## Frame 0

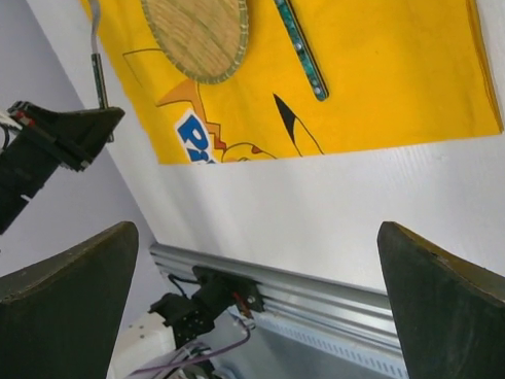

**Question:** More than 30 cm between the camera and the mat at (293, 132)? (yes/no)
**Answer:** Yes.

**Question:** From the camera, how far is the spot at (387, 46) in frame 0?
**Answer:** Roughly 32.0 cm.

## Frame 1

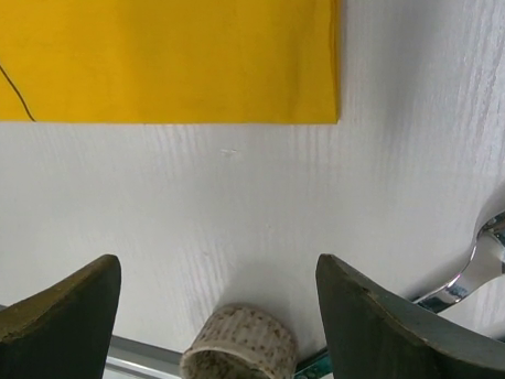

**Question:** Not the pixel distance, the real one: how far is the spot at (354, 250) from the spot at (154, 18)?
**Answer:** Roughly 15.0 cm.

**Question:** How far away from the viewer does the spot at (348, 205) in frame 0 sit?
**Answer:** Roughly 45.2 cm.

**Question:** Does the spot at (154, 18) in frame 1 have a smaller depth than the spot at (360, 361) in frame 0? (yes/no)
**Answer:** Yes.

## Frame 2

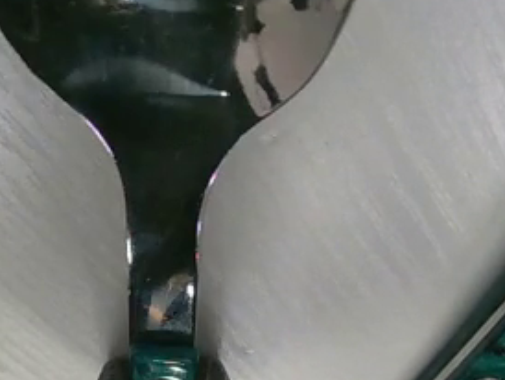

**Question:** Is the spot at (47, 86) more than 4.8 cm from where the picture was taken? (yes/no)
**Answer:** Yes.

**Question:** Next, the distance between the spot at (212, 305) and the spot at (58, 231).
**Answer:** Roughly 3.2 cm.

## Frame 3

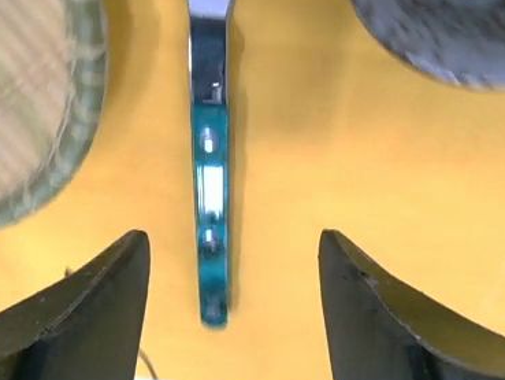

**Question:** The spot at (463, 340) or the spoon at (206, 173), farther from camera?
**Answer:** The spoon at (206, 173).

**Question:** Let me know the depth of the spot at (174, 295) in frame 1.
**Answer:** Roughly 29.4 cm.

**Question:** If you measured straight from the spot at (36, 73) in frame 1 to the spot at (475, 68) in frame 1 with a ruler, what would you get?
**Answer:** Roughly 21.7 cm.

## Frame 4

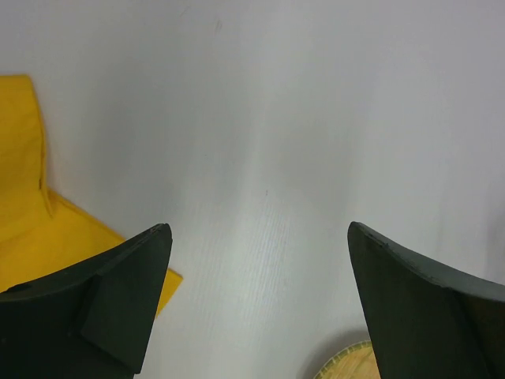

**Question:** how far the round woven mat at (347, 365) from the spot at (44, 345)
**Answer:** Roughly 43.2 cm.

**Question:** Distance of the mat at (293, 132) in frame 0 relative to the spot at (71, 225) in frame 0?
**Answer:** Roughly 65.1 cm.

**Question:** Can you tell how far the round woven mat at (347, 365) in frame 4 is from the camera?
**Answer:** Roughly 40.8 cm.

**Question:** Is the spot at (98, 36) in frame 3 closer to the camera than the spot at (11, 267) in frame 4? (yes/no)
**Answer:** Yes.

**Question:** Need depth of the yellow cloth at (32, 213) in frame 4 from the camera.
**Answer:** Roughly 28.2 cm.

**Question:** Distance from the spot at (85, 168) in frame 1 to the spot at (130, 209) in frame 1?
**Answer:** Roughly 3.8 cm.

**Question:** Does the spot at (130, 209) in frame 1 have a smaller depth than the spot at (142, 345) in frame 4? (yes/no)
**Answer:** No.

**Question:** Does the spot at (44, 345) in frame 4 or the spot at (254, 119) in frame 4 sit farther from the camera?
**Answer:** The spot at (254, 119) in frame 4.

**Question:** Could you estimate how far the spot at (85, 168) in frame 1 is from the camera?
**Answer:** Roughly 26.1 cm.

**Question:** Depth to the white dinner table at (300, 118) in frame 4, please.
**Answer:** Roughly 38.0 cm.

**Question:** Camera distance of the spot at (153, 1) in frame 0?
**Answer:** Roughly 48.0 cm.

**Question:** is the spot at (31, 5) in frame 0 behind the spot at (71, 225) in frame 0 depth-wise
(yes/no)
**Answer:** No.

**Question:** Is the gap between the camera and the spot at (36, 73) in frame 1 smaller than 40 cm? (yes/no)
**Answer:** Yes.

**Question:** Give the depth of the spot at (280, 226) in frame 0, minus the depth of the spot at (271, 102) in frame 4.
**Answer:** 20.1 cm.

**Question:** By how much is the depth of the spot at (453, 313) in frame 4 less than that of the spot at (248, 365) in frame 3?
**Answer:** 20.3 cm.

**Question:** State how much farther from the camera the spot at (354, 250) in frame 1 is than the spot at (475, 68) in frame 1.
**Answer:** Roughly 5.9 cm.

